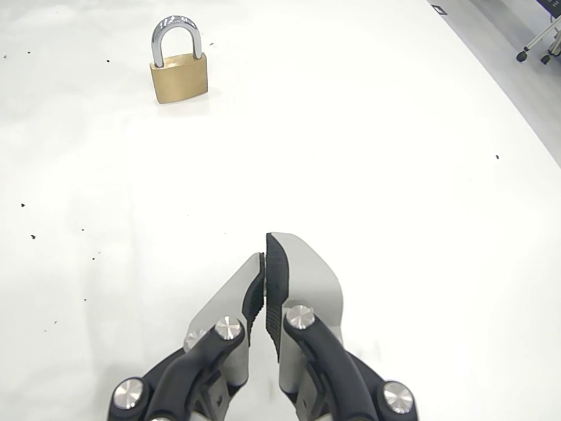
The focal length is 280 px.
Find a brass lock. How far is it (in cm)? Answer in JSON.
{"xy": [180, 76], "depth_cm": 21.8}
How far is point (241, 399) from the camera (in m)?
0.159
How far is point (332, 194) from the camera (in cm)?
22.3
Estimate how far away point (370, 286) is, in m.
0.197
